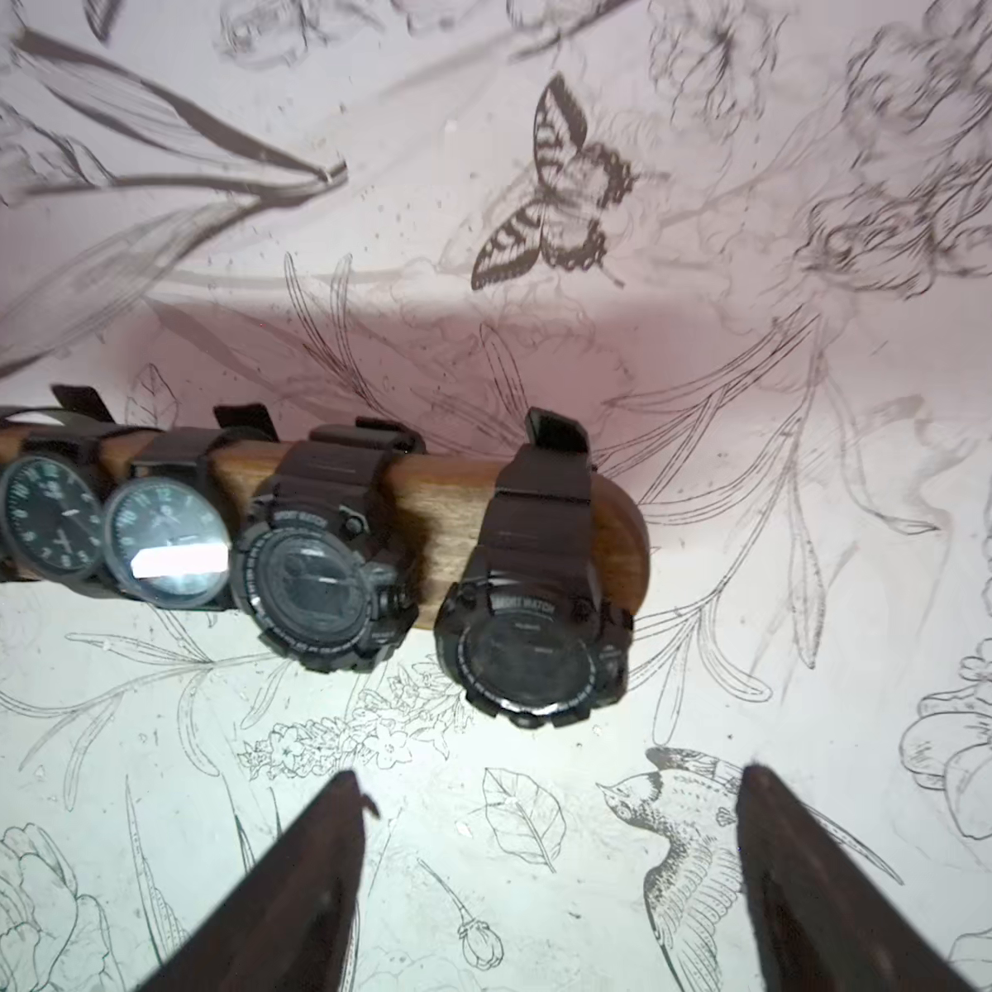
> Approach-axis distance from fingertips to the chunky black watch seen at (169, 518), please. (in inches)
around 3.3 inches
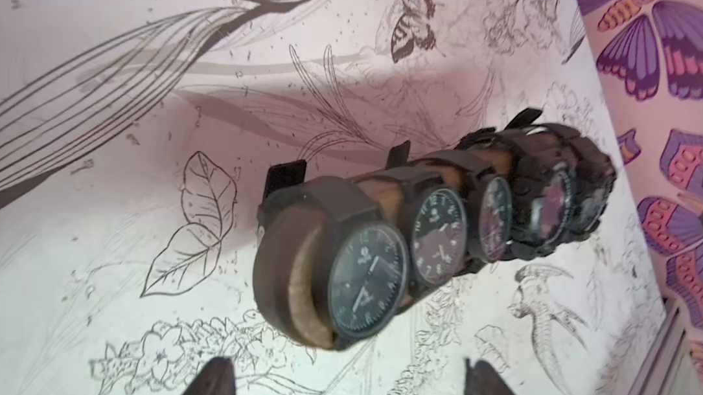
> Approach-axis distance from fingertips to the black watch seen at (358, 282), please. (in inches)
around 2.1 inches
